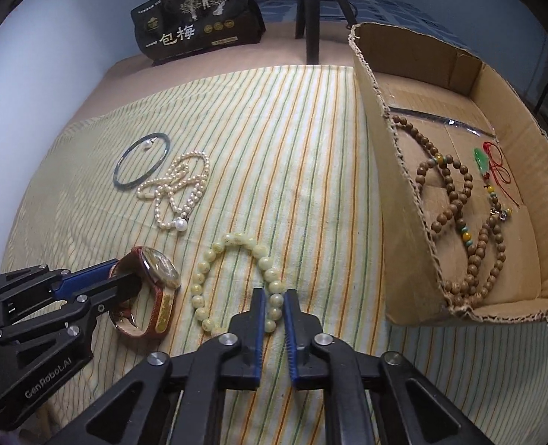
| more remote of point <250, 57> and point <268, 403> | point <250, 57> |
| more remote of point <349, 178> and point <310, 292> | point <349, 178> |
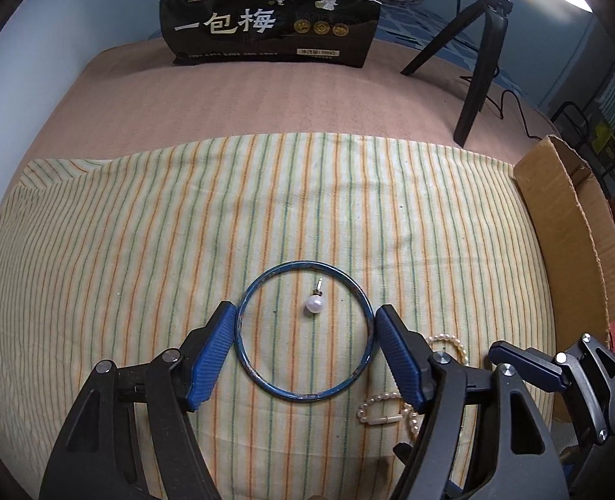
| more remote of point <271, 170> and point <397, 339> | point <271, 170> |
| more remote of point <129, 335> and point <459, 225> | point <459, 225> |
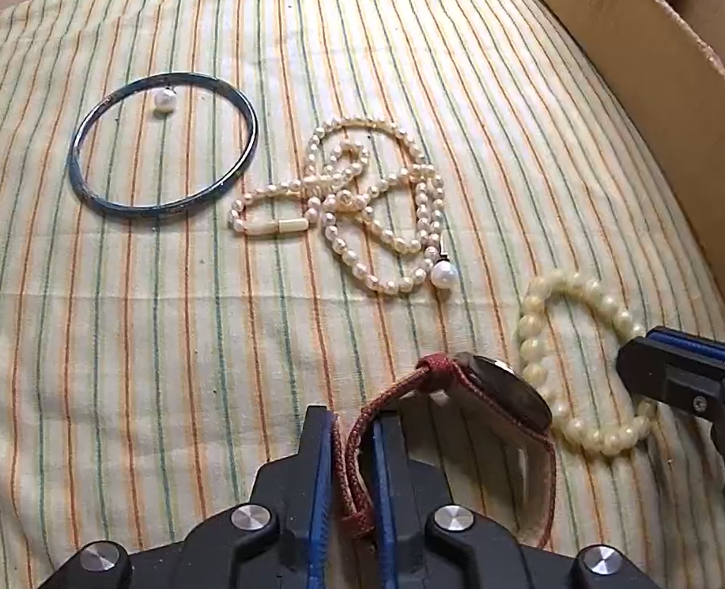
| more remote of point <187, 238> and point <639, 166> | point <639, 166> |
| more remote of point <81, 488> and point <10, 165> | point <10, 165> |
